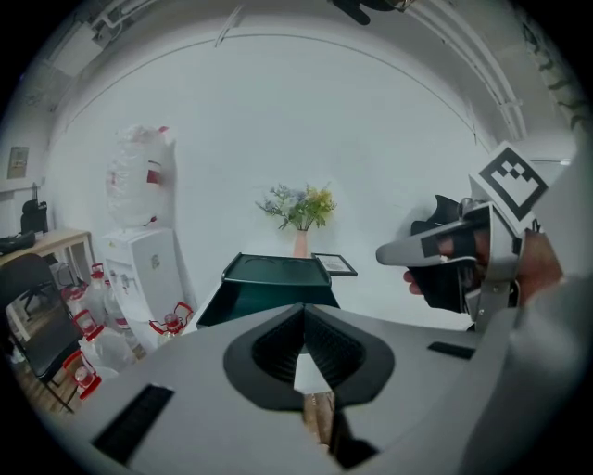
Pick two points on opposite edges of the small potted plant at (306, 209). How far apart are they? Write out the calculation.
Real size ~ 25.0 cm
Endpoints: (281, 229), (330, 193)
Apparent size = sqrt((330 - 281)**2 + (229 - 193)**2) = 61 px
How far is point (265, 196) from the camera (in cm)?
52.7
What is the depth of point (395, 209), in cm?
72.1
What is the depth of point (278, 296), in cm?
29.8
